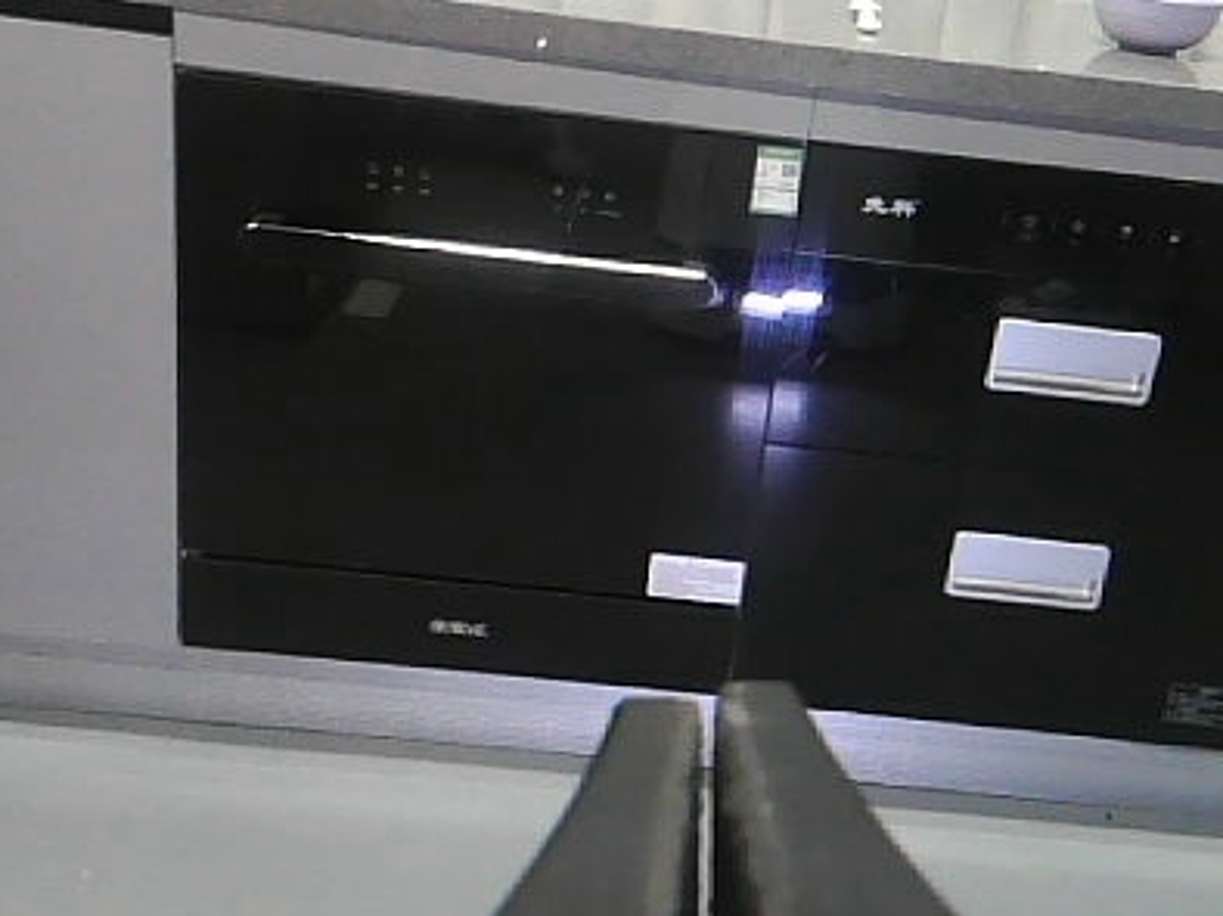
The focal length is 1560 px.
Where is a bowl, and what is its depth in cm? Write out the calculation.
Position in the image: (1150, 20)
Endpoints: (1097, 14), (1212, 25)
Span in pixels = √((1212 - 1097)² + (25 - 14)²) = 116 px
True span ≈ 11.8 cm
Depth = focal length × true span / span in pixels = 1560 × 11.8 / 116 = 158.7 cm
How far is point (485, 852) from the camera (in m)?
1.62
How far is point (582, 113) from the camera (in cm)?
144.1
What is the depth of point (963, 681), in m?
1.68
